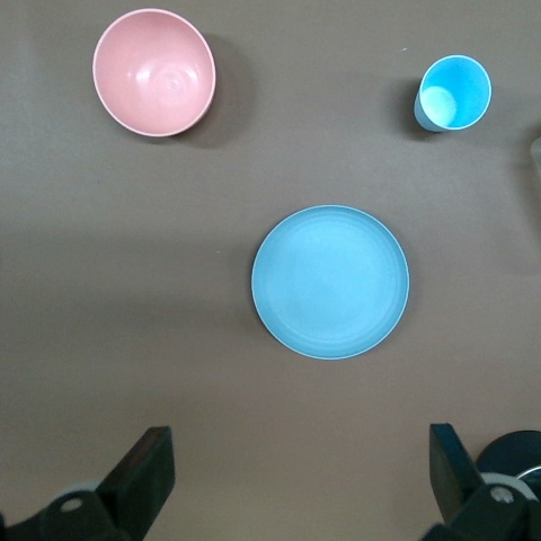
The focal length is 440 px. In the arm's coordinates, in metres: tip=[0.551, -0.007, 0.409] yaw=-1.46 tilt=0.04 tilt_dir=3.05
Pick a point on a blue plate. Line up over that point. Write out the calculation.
Blue plate: pixel (329, 282)
Spot straight below the gripper: (322, 271)
Error right in the picture ≈ 0.009 m
Error up in the picture ≈ -0.015 m
Picture right, in the arm's axes = (cos(yaw), sin(yaw)) = (cos(-1.46), sin(-1.46)) = (0.111, -0.994)
Picture up, in the arm's axes = (-sin(yaw), cos(yaw)) = (0.994, 0.111)
Move = error right × picture right + error up × picture up = 0.009 × (0.111, -0.994) + (-0.015) × (0.994, 0.111) = (-0.014, -0.011) m
Goal = tip + move = (0.551, -0.007) + (-0.014, -0.011) = (0.537, -0.018) m
Length of the move = √((-0.014)² + (-0.011)²) = 0.018 m
Already lined up (within 0.02 m)? 0.018 < 0.02, so yes
